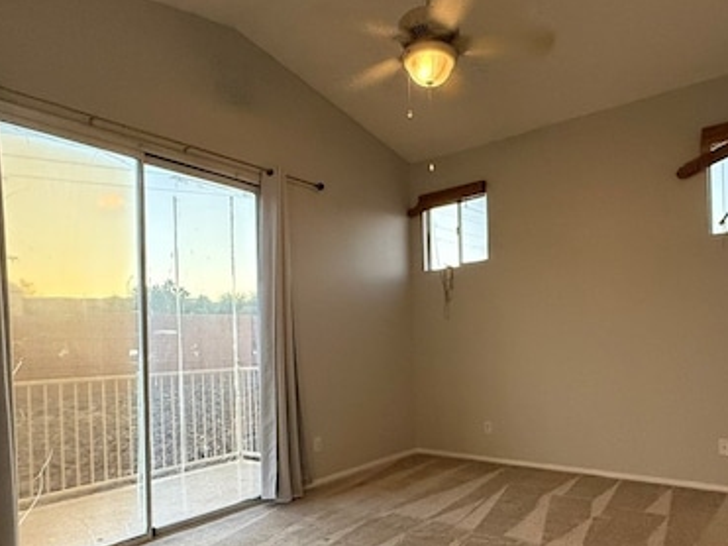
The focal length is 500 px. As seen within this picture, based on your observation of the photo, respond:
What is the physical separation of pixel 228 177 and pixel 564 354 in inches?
121

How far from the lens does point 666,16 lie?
10.5 ft

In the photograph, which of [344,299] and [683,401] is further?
[344,299]

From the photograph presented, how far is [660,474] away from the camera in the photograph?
352 cm

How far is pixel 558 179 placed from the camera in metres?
4.34

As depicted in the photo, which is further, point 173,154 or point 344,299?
point 344,299

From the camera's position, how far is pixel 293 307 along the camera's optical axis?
4.09 metres

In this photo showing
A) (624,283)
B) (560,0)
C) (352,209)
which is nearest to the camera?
(560,0)

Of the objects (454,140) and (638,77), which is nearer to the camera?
(638,77)

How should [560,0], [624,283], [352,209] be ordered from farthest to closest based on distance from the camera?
[352,209], [624,283], [560,0]

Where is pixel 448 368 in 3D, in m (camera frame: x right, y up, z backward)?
(0.88, -0.99, -4.92)

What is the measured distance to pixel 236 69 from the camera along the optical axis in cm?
398

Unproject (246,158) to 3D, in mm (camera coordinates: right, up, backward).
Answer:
(-831, 810, -3961)

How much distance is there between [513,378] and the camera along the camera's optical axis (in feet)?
14.6

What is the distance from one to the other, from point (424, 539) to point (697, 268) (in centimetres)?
283

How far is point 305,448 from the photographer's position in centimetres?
397

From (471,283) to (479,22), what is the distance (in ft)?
7.37

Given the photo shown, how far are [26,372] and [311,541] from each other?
2051 mm

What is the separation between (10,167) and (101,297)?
0.83 metres

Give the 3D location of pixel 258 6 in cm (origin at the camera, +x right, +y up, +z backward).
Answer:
(-67, 174, -373)

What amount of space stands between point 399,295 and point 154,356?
2.45 metres

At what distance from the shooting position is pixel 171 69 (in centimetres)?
362

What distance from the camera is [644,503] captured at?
3.09 m
